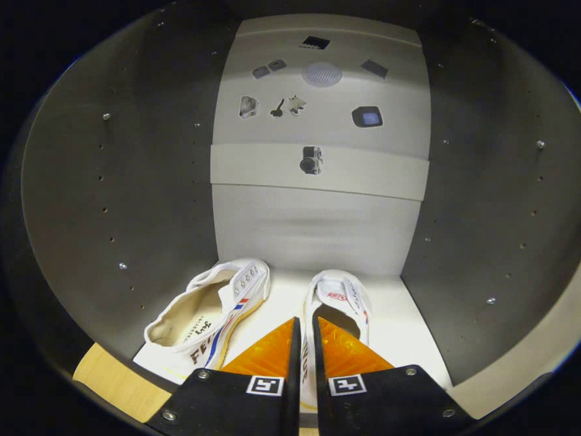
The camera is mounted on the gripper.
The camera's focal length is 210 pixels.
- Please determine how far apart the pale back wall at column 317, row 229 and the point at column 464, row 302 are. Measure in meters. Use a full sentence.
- The actual distance between the pale back wall at column 317, row 229 and the point at column 464, row 302 is close to 0.253 meters.
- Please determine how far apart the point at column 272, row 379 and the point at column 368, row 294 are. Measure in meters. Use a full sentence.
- The actual distance between the point at column 272, row 379 and the point at column 368, row 294 is close to 0.283 meters.
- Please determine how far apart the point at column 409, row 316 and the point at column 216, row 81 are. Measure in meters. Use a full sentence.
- The actual distance between the point at column 409, row 316 and the point at column 216, row 81 is close to 0.526 meters.
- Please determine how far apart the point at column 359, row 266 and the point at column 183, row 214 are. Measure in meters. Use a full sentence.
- The actual distance between the point at column 359, row 266 and the point at column 183, row 214 is close to 0.309 meters.
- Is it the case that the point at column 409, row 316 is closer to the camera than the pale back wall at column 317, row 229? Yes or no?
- yes
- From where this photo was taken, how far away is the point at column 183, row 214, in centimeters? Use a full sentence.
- The point at column 183, row 214 has a depth from the camera of 28.1 centimeters.
